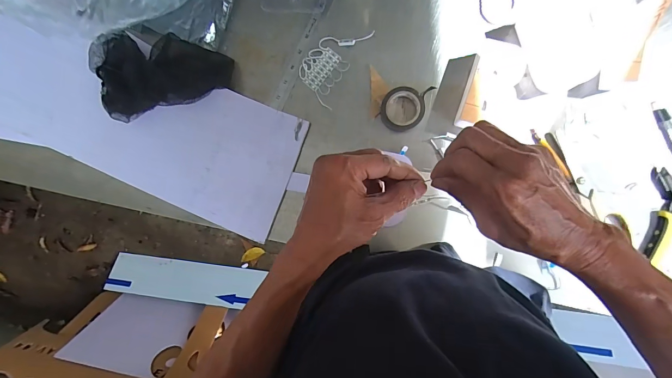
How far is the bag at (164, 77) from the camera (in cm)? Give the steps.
Edge pixels: (101, 100), (233, 59)
True size ≈ 20.8 cm
Size in the image = sqrt((233 - 101)^2 + (100 - 59)^2) = 138 px
Focal length ≈ 330 px
Depth = focal length * true size / size in the image = 330 * 20.8 / 138 = 49.7 cm
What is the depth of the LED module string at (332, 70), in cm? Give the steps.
Edge pixels: (374, 30), (328, 109)
True size ≈ 13.5 cm
Size in the image = sqrt((374 - 328)^2 + (109 - 30)^2) = 91 px
Depth = focal length * true size / size in the image = 330 * 13.5 / 91 = 49.0 cm
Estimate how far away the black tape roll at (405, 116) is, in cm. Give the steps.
Edge pixels: (381, 121), (436, 87)
True size ≈ 9.3 cm
Size in the image = sqrt((436 - 381)^2 + (121 - 87)^2) = 65 px
Depth = focal length * true size / size in the image = 330 * 9.3 / 65 = 47.2 cm
